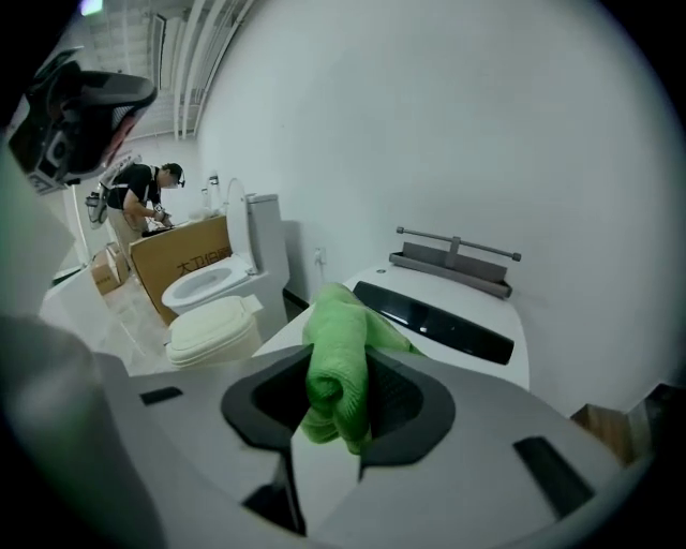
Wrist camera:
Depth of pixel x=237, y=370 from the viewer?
6.3 centimeters from the camera.
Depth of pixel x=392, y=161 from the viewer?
37.1 centimeters from the camera.
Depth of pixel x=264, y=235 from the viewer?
62.5 centimeters from the camera.
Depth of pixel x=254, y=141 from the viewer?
76.4 centimeters from the camera.
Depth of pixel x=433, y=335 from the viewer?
21.7 centimeters from the camera.
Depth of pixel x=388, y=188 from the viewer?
41.1 centimeters from the camera.
